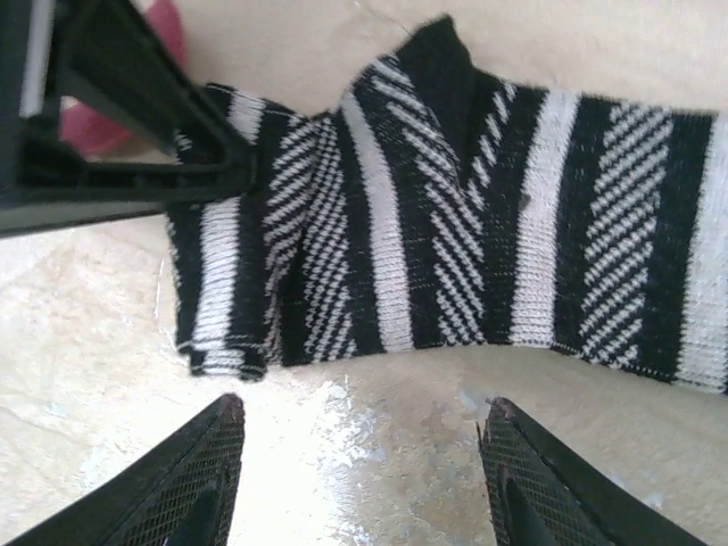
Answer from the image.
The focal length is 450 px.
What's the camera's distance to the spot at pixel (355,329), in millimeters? 137 millimeters
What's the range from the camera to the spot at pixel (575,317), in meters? 0.124 meters
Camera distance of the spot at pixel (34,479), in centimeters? 16.0 centimeters
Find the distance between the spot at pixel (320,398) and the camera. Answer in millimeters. 143 millimeters
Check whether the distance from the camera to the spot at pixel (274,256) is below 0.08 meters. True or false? False
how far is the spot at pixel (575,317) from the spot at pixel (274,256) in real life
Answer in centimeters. 8.7 centimeters
